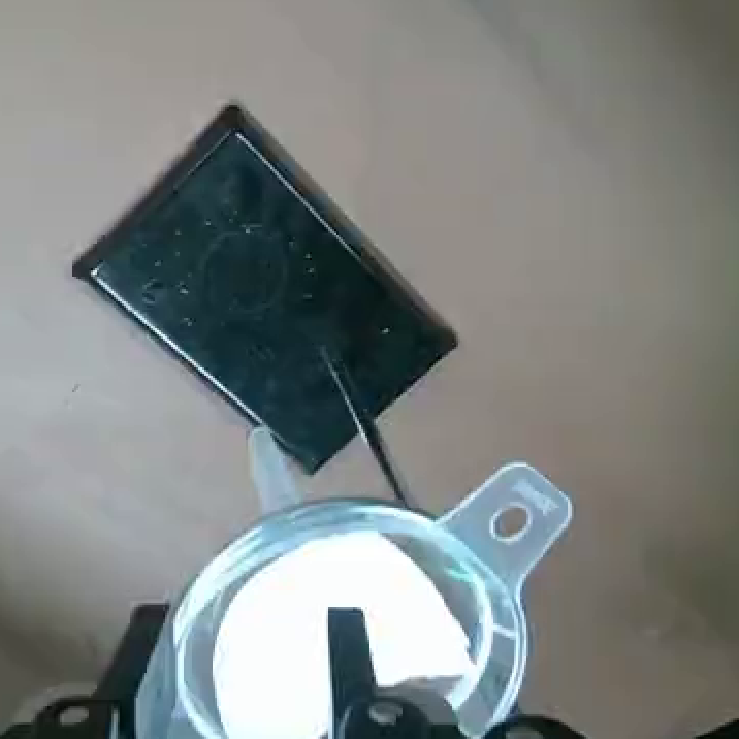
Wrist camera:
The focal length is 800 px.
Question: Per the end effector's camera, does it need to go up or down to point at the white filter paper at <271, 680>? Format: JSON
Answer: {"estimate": "down"}

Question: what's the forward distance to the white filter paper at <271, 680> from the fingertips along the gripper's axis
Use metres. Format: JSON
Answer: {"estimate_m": 0.020}

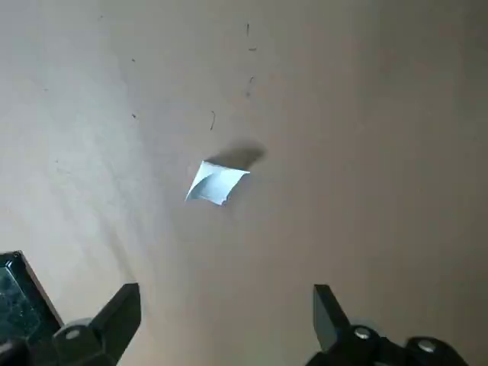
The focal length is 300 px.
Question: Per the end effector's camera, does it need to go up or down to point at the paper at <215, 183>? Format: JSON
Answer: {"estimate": "up"}

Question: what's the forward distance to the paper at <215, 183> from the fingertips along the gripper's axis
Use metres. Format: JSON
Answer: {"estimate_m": 0.193}

